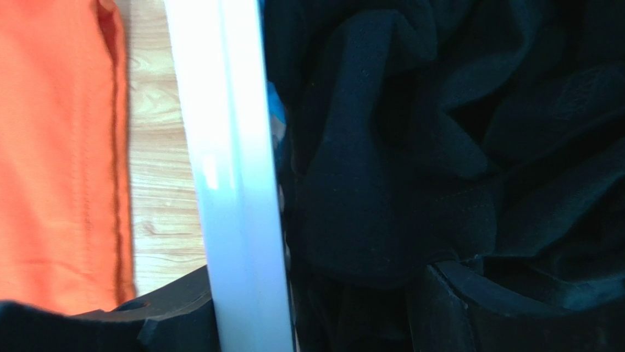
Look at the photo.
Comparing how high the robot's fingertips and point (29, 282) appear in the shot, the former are higher.
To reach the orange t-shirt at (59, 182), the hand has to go left.
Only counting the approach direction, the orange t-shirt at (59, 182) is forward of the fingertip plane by 45 millimetres.
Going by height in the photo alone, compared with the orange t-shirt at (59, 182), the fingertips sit lower.
